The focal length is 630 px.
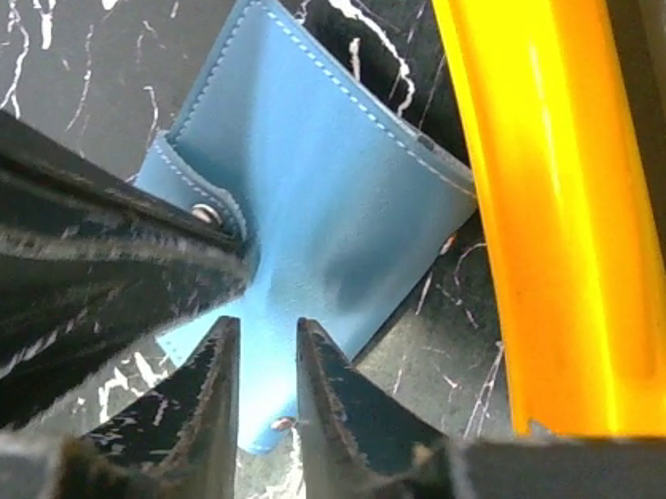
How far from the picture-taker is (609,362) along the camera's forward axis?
103mm

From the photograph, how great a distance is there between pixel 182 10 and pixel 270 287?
0.286 feet

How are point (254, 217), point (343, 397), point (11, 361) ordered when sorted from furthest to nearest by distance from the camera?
point (254, 217) → point (11, 361) → point (343, 397)

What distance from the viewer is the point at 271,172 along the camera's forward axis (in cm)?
16.1

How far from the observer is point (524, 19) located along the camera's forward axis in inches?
3.92

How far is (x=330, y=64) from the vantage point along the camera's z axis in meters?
0.15

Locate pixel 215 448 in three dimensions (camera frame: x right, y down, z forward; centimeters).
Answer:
(-1.5, 2.5, 7.6)

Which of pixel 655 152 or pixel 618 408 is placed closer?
pixel 618 408

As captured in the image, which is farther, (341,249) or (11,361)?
(341,249)

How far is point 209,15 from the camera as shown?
0.18 m

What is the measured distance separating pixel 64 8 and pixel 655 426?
0.21m

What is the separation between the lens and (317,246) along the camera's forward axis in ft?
0.53

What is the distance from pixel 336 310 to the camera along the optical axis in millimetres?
164

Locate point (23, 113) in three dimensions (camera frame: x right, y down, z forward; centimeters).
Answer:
(-11.7, -5.1, 22.6)

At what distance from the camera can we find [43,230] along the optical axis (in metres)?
0.10

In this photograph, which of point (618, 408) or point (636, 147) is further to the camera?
point (636, 147)

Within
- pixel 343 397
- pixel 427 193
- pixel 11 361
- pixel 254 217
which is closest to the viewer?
pixel 343 397

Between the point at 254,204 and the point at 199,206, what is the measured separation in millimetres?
15

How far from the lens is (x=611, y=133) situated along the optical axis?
0.12 meters

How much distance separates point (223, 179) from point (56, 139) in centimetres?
9.1

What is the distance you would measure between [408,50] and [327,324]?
72 millimetres

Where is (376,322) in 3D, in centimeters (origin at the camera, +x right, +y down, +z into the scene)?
(1.1, 1.9, 16.3)

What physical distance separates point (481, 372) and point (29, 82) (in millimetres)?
186
